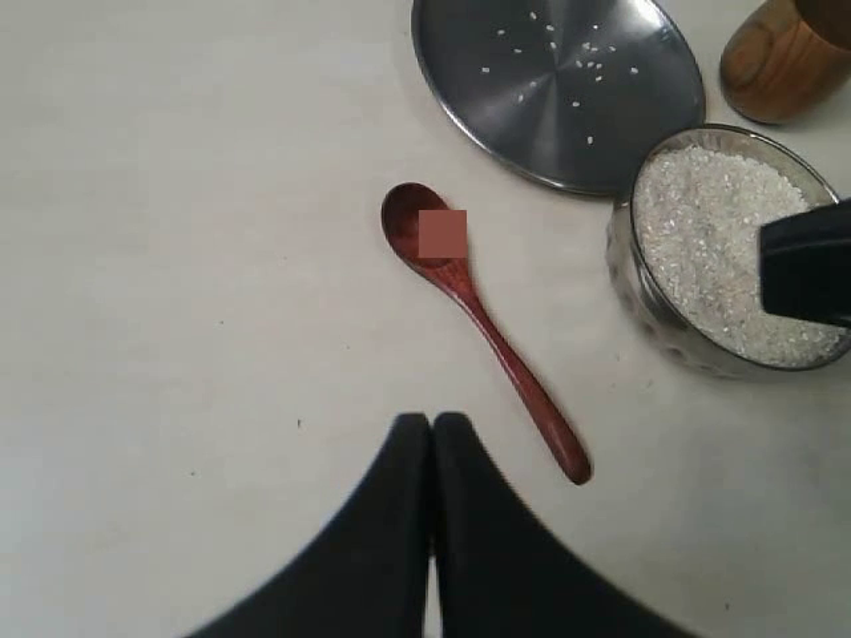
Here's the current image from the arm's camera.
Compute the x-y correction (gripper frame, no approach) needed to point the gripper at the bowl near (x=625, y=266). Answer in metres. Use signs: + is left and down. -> [-0.099, 0.032]
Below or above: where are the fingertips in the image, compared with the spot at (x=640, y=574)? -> Above
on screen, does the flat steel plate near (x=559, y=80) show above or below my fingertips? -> Above
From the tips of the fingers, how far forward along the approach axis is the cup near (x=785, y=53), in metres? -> 0.330
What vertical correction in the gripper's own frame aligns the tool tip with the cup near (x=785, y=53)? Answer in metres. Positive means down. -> -0.065
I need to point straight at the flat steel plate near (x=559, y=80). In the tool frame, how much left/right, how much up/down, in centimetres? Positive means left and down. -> [-8.8, -4.9]
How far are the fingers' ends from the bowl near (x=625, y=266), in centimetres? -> 23.4
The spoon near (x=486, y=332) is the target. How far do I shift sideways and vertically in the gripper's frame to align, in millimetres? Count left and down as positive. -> [-31, 70]
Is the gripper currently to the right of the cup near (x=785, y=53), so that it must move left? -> No
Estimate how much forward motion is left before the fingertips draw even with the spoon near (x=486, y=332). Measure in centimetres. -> 21.2
